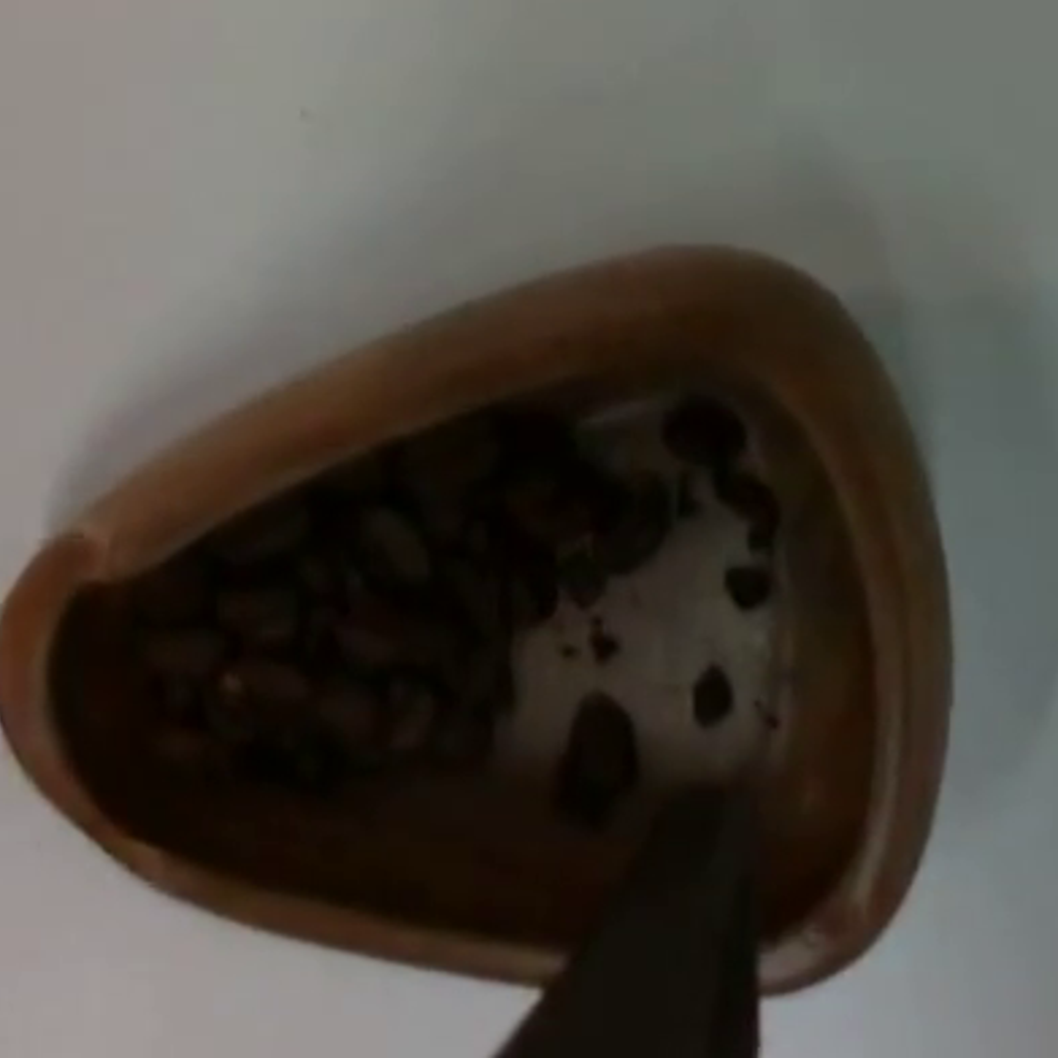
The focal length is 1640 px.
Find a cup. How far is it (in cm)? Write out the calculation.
Location: (829, 412)
Opposite edges: (12, 590), (950, 630)
Size in pixels = sqrt((950 - 12)^2 + (630 - 590)^2) = 939 px
True size ≈ 9.6 cm
Distance = focal length * true size / size in pixels = 1640 * 9.6 / 939 = 16.8 cm
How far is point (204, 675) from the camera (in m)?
0.17
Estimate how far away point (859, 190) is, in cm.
18.0
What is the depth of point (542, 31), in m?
0.18
